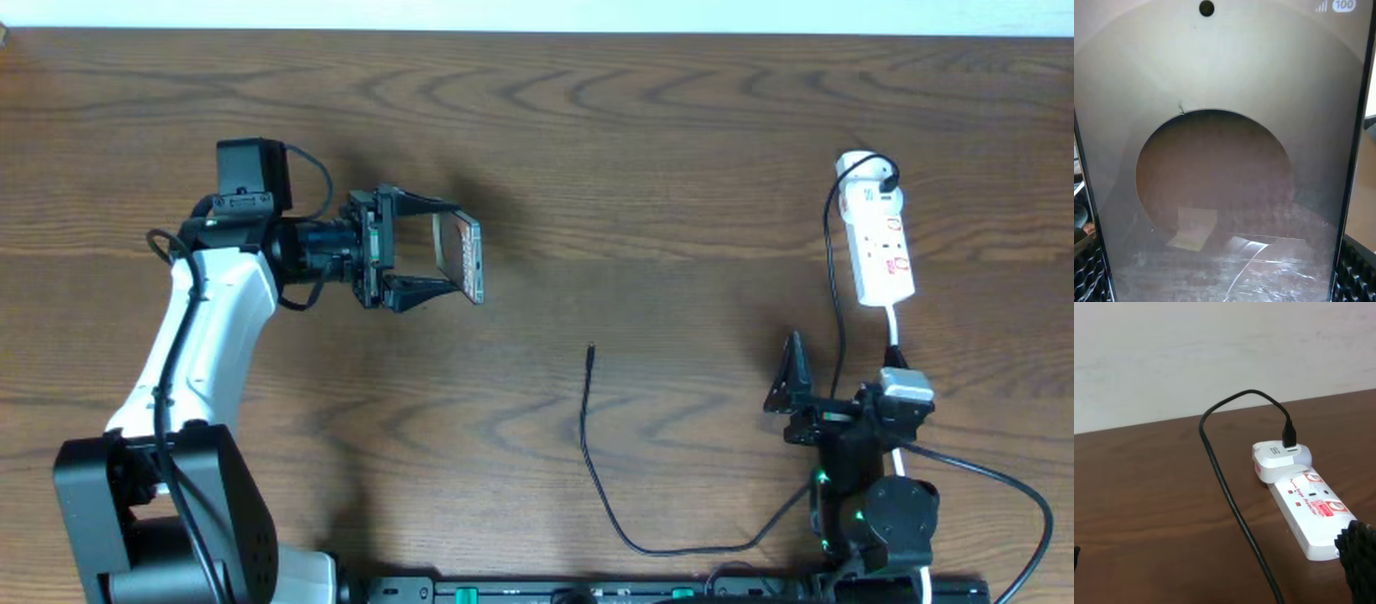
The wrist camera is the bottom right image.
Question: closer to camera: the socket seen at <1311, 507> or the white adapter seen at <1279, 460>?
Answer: socket

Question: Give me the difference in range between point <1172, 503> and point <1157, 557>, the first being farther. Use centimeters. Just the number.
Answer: 7.5

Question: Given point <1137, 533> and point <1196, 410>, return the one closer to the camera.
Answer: point <1137, 533>

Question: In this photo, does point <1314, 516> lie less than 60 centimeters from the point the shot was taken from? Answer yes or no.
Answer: yes

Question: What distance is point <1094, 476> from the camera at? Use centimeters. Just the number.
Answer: 44.3

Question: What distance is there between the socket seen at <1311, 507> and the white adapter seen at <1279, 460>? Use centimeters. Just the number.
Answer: 8.0

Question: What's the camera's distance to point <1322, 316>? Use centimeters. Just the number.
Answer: 57.2

